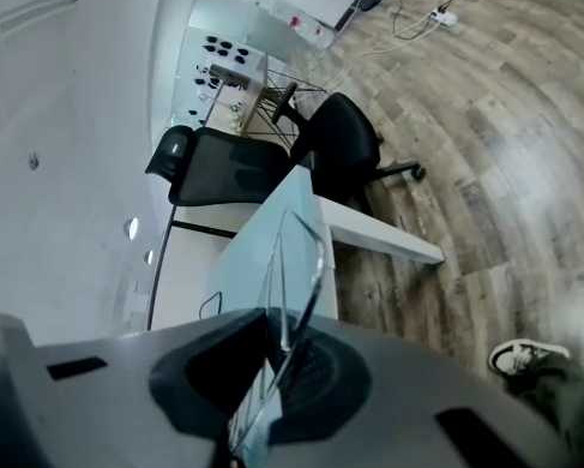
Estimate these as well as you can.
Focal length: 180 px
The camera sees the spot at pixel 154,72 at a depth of 5.5 feet.
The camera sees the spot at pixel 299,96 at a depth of 6.8 feet.
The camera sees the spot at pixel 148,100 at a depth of 6.0 feet.
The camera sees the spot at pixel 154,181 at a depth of 11.7 feet.
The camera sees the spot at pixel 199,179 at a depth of 2.4 feet.
